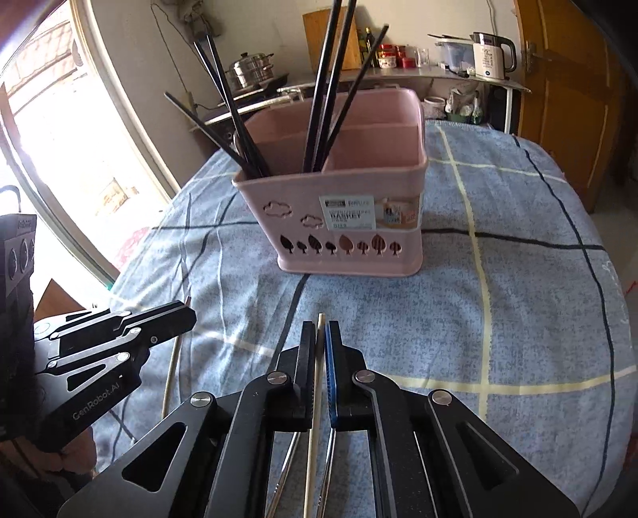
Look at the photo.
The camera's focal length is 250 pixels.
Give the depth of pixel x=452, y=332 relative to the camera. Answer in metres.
0.167 m
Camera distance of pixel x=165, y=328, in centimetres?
13.2 cm
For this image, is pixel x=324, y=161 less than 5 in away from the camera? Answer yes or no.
no
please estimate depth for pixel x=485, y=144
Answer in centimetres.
31.5 cm
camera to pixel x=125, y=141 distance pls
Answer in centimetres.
95.7 cm
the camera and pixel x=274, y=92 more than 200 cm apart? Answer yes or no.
no
